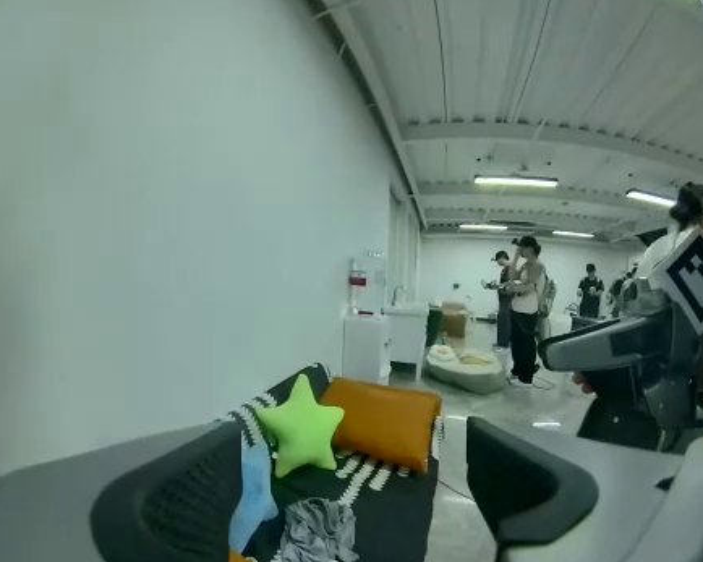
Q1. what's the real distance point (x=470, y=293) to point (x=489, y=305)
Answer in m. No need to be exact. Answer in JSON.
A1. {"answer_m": 0.5}

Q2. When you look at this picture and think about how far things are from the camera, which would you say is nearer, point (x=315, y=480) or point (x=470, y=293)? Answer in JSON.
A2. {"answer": "point (x=315, y=480)"}

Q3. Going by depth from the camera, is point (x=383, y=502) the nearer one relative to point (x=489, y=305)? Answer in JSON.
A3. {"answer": true}

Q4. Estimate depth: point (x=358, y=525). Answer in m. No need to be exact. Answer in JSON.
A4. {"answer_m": 0.5}

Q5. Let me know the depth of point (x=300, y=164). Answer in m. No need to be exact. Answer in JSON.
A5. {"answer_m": 1.2}

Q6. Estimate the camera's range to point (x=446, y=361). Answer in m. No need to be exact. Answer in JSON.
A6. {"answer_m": 2.8}

